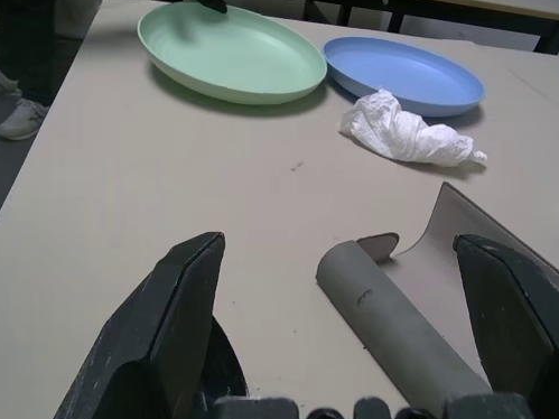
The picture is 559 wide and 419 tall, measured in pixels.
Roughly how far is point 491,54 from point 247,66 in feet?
1.547

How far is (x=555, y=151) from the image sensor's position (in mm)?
450

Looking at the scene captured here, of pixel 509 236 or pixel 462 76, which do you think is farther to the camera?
pixel 462 76

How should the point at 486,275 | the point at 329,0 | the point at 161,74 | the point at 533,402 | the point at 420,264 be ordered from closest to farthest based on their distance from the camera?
the point at 533,402, the point at 486,275, the point at 420,264, the point at 161,74, the point at 329,0

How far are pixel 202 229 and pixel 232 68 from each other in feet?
0.835

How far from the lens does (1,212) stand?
238mm

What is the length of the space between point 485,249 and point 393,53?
0.520m

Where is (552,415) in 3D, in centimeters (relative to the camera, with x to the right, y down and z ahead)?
(4.9, 3.7, 7.7)

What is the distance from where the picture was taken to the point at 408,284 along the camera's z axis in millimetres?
254

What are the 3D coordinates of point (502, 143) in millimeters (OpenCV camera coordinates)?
(228, -67, 442)

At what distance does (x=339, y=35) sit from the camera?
0.635 m

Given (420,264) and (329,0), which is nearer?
(420,264)

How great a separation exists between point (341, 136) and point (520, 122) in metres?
0.250

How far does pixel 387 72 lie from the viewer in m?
0.525

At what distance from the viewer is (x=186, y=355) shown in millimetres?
92

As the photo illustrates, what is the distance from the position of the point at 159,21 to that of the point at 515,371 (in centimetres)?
47.3

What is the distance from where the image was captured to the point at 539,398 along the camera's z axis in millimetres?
80

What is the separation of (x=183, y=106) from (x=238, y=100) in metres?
0.048

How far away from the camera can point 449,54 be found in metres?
0.668

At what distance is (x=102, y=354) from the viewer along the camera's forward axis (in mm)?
76

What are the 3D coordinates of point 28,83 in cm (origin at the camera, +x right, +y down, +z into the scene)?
(-84.8, -42.7, 151.2)

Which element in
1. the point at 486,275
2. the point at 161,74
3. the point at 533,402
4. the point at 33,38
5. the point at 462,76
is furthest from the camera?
the point at 33,38

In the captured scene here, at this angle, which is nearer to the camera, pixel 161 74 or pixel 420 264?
pixel 420 264
